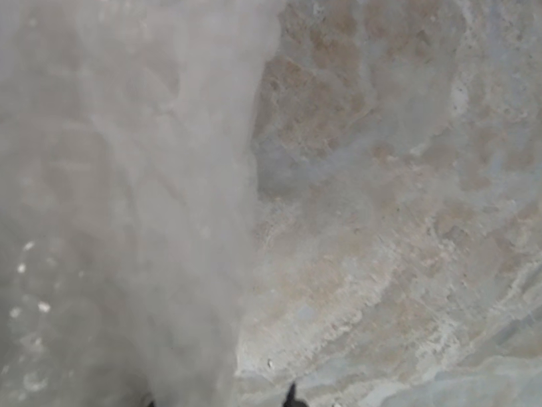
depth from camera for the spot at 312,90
Maybe 147 millimeters.
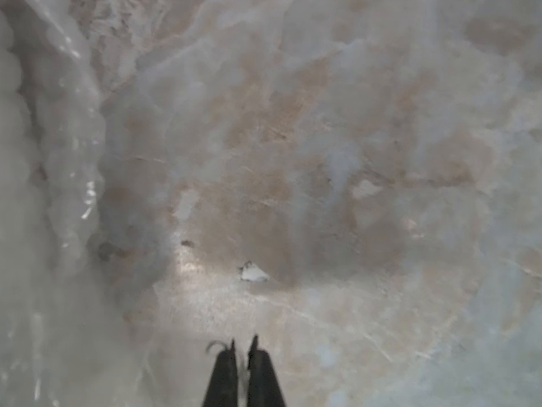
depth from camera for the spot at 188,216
Maybe 121 millimeters.
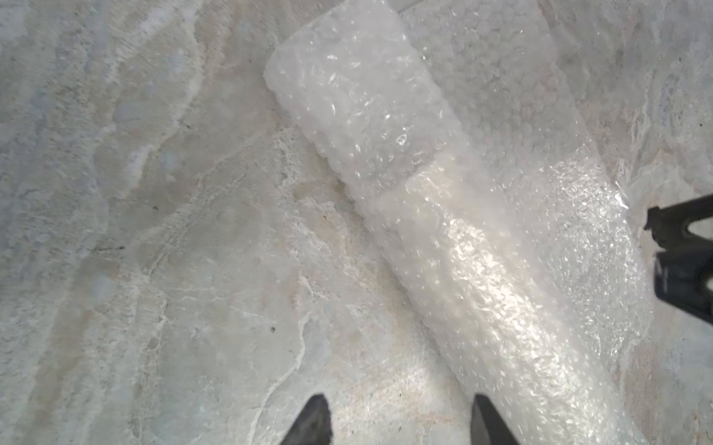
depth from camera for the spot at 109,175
Maybe 190 millimeters.
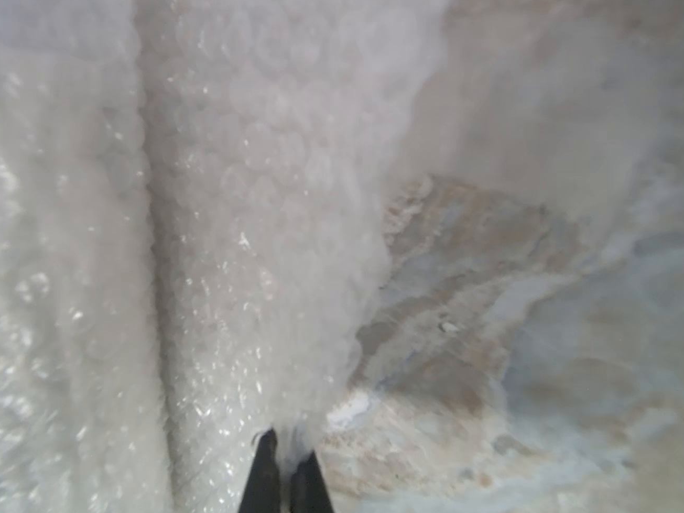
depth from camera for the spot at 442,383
Maybe 104 millimeters.
